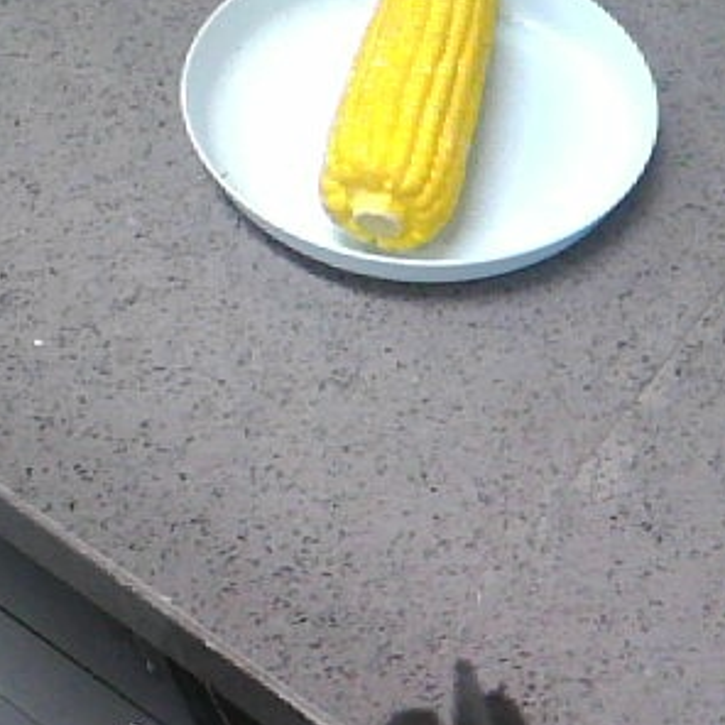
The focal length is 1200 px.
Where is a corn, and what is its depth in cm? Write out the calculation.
Position in the image: (400, 143)
Opposite edges: (356, 62), (480, 90)
Size in the image = √((480 − 356)² + (90 − 62)²) = 127 px
True size ≈ 4.6 cm
Distance = focal length × true size / size in the image = 1200 × 4.6 / 127 = 43.5 cm
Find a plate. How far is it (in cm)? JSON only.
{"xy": [569, 118], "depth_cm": 49.0}
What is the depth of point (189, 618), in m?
0.363
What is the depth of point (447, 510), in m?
0.390
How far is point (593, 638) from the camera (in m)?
0.369
